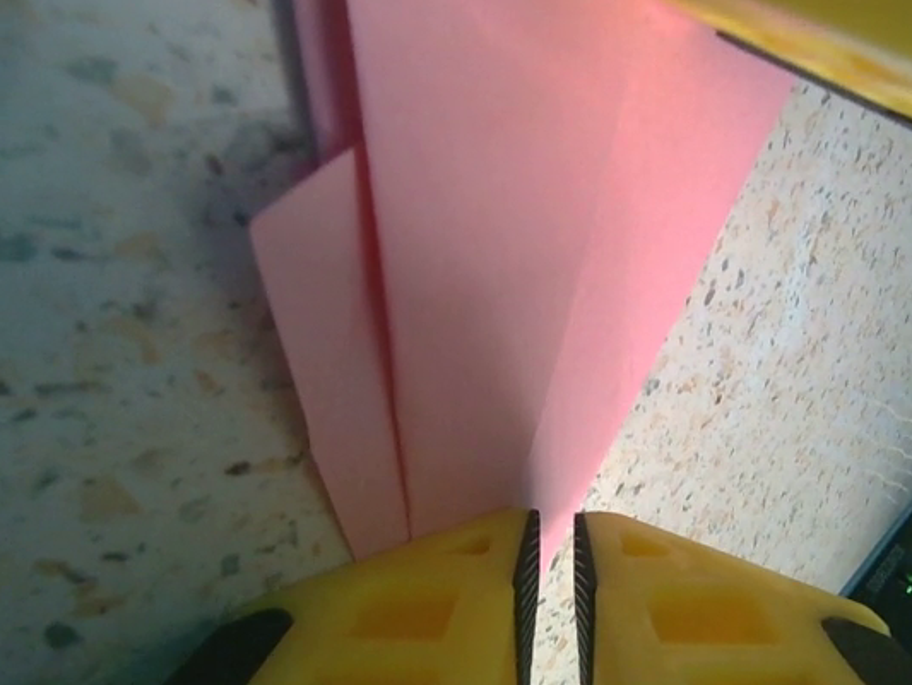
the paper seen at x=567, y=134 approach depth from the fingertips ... 0.7 cm
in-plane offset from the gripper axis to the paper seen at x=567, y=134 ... right by 0.1 cm and up by 5.5 cm
